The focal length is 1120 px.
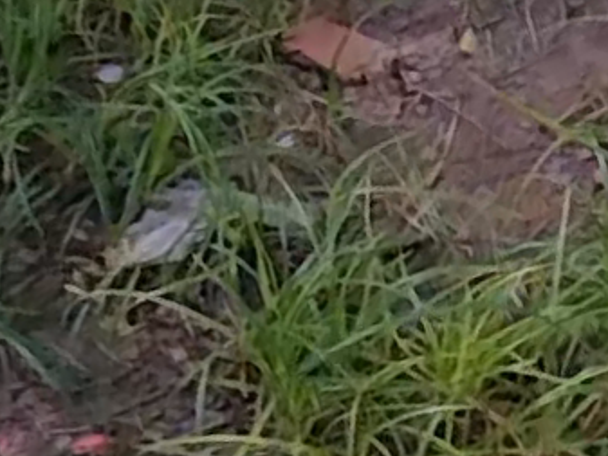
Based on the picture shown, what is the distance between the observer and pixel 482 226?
2.390 feet

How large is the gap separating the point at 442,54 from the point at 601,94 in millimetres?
134

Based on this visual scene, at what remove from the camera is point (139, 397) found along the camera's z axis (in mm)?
671

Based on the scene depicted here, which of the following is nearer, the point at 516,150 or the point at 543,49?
the point at 516,150

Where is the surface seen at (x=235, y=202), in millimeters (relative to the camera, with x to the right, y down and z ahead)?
(-44, -17, 749)

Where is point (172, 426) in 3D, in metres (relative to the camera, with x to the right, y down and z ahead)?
(-0.073, 0.112, 0.655)

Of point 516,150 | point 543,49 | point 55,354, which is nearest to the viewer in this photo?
point 55,354

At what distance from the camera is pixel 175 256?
0.731 meters

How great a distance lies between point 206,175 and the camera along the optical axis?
78.1 cm

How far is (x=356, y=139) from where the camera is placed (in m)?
0.798

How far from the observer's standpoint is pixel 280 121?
2.708 feet

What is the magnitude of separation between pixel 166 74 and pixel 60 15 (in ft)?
0.371

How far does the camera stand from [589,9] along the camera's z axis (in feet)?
2.934

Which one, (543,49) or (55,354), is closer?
(55,354)

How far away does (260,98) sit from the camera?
0.824 metres

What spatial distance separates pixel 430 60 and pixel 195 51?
18.0cm

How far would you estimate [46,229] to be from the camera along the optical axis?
77.8 cm

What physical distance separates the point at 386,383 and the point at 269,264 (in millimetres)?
151

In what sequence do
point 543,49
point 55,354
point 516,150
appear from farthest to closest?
1. point 543,49
2. point 516,150
3. point 55,354

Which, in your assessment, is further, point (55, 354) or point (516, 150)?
point (516, 150)

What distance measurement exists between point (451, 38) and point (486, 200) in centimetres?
18.9

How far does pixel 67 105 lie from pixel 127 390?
9.84 inches

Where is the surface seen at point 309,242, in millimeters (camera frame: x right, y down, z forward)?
(4, 9, 725)
